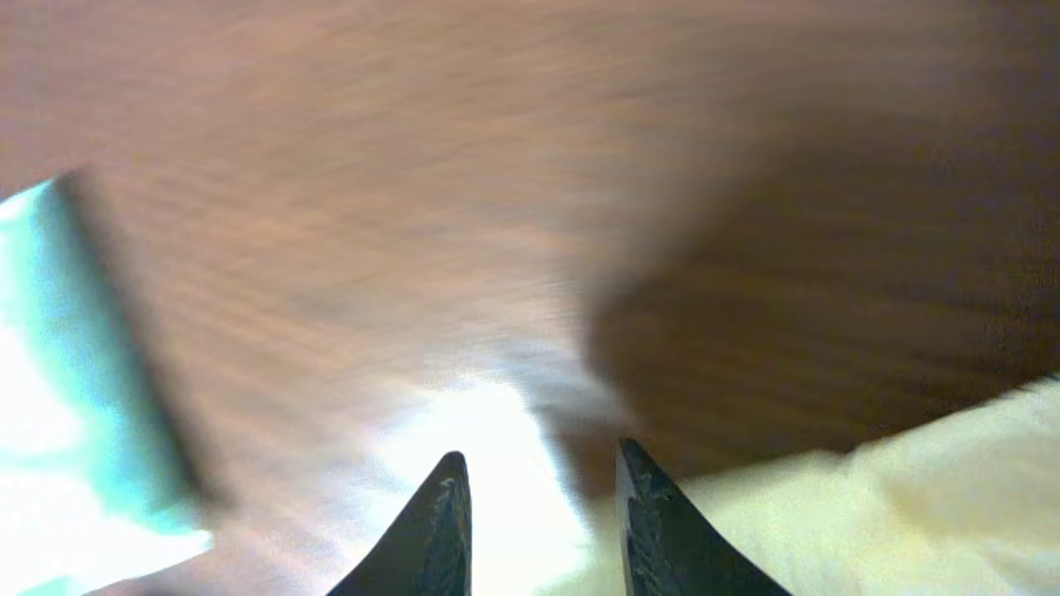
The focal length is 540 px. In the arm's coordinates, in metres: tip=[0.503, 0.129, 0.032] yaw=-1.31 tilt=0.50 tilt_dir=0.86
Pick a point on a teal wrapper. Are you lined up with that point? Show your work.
Teal wrapper: at (101, 510)
Going straight down, the gripper lands at: (572, 435)
Gap right in the picture: about -0.127 m
Gap up in the picture: about -0.026 m
Picture right, in the arm's axes = (cos(yaw), sin(yaw)) = (cos(-1.31), sin(-1.31)) = (0.258, -0.966)
Picture up, in the arm's axes = (-sin(yaw), cos(yaw)) = (0.966, 0.258)
Move = gap right * picture right + gap up * picture up = -0.127 * (0.258, -0.966) + (-0.026) * (0.966, 0.258) = (-0.058, 0.116) m
Goal = tip + move = (0.503, 0.129) + (-0.058, 0.116) = (0.445, 0.245) m
Length of the move = sqrt((-0.058)^2 + 0.116^2) = 0.130 m
Lined up (within 0.02 m)? 0.130 >= 0.02, so no
